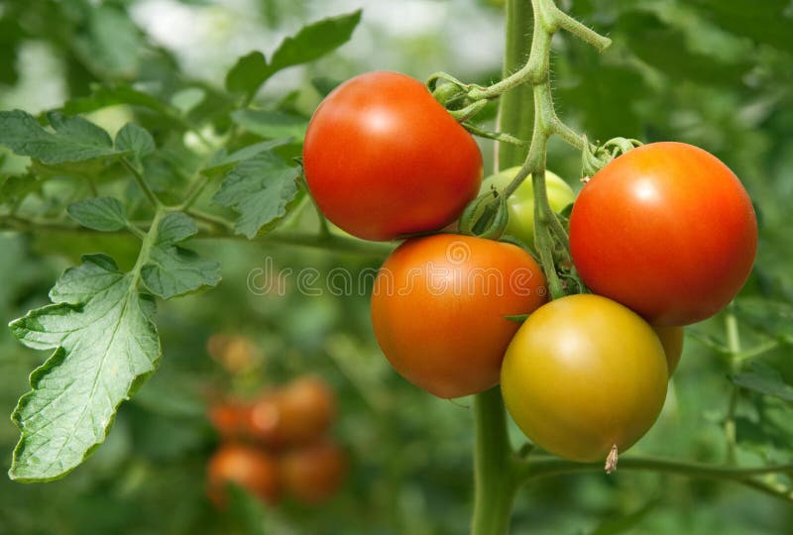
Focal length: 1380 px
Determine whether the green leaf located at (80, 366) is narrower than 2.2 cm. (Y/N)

N

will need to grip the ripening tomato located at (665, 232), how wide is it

6.4 cm

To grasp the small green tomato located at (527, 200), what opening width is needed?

3.8 cm

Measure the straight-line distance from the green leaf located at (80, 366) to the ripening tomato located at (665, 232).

20.8 cm

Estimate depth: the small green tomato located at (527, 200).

55.4 cm

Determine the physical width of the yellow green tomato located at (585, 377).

5.7 cm

